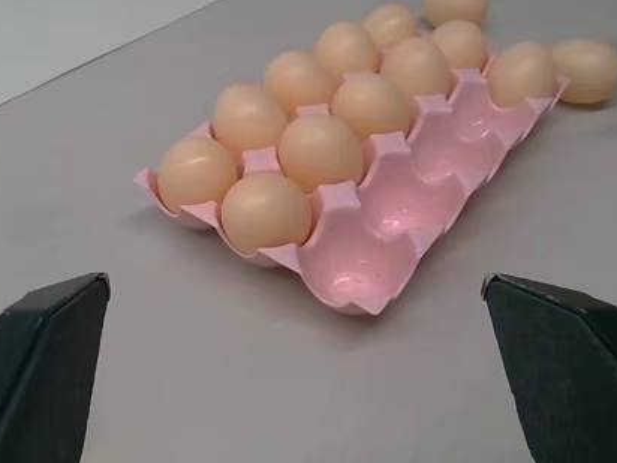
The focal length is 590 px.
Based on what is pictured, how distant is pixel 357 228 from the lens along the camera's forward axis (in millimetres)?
264

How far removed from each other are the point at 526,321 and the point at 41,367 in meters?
0.07

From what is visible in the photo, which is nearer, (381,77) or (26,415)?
(26,415)

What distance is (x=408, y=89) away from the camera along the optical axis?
0.33 metres

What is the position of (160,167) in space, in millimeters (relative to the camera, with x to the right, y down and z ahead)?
(-68, -30, 268)

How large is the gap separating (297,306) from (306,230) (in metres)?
0.03

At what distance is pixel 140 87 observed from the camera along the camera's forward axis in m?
0.38

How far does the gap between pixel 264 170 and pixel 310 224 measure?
0.04 m

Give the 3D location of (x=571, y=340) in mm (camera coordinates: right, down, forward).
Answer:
(35, 15, 82)

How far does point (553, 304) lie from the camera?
87mm

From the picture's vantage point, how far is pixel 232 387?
223mm

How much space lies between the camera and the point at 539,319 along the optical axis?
0.09m

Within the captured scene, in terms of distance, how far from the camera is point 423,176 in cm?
29.3

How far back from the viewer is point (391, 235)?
260mm

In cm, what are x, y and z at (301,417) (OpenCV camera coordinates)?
(-0.3, 6.9, 21.5)

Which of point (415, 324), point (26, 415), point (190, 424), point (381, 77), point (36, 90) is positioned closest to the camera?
point (26, 415)

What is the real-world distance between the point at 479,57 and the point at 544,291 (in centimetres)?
29.8

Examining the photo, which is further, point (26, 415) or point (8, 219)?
point (8, 219)

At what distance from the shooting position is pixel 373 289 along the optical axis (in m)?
0.26

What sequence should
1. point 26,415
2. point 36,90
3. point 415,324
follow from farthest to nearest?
point 36,90 → point 415,324 → point 26,415

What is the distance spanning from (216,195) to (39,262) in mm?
89

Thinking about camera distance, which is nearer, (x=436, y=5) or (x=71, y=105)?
(x=71, y=105)

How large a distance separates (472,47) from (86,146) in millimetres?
232
